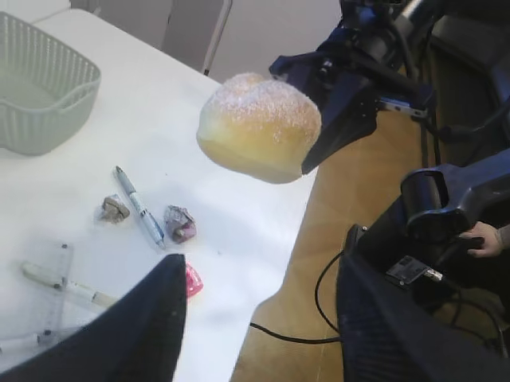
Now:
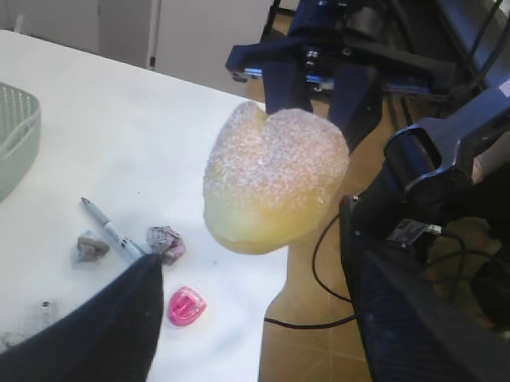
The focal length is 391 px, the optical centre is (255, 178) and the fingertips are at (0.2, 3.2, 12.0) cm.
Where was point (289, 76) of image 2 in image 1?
[305, 75]
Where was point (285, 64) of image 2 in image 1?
[305, 66]
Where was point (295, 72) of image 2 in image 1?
[310, 72]
